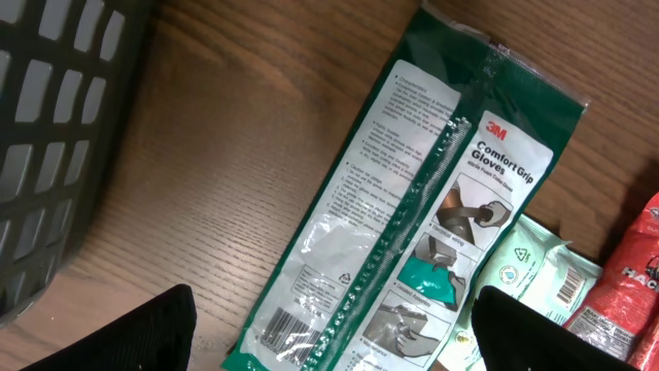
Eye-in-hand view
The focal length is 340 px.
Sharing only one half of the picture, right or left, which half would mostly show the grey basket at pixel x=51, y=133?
left
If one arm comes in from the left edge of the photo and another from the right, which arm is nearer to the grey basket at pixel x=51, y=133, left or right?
left
